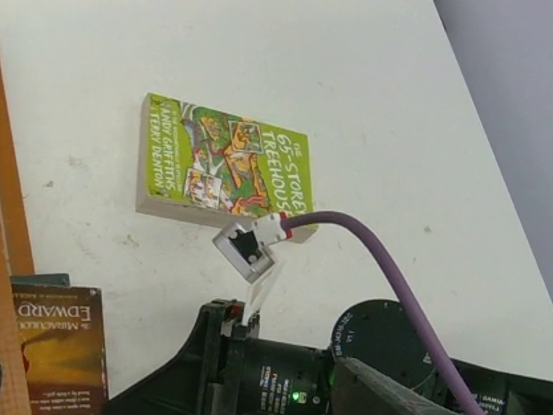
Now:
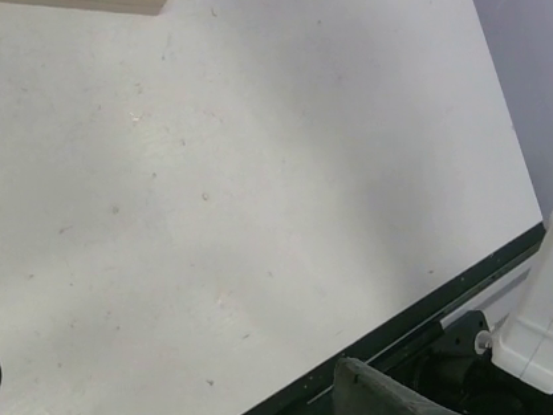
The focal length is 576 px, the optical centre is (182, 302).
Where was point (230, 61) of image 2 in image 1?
[348, 279]
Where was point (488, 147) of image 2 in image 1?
[550, 368]
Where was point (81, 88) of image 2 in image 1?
[246, 285]
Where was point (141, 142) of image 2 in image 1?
[282, 327]
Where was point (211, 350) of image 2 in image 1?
out of view
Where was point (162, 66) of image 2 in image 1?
[301, 277]
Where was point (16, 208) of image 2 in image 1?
hidden
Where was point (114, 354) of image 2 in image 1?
out of view
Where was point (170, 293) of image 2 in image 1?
out of view
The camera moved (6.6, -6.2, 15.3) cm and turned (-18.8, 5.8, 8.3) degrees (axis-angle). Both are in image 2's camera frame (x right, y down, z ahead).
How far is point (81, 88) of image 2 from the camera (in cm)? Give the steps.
In image 1: (246, 285)
Lens distortion: small
Corrected for the turn = (246, 285) rotated by (18.8, -5.8, -8.3) degrees = (172, 82)
Parallax in x = 172 - 81 = 91 px
Pixels from centre = 172 - 182 = -10 px
Depth = (focal length * move right - pixels from centre * move ahead) / parallax = (576 * 6.6 - (-10) * 15.3) / 91 = (3801.6 - (-153)) / 91 = 3954.6 / 91 = 43.5 cm
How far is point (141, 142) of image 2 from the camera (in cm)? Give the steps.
In image 1: (282, 327)
Lens distortion: small
Corrected for the turn = (282, 327) rotated by (18.8, -5.8, -8.3) degrees = (214, 124)
Parallax in x = 214 - 141 = 73 px
Pixels from centre = 214 - 182 = 32 px
Depth = (focal length * move right - pixels from centre * move ahead) / parallax = (576 * 6.6 - 32 * 15.3) / 73 = (3801.6 - 489.6) / 73 = 3312 / 73 = 45.4 cm
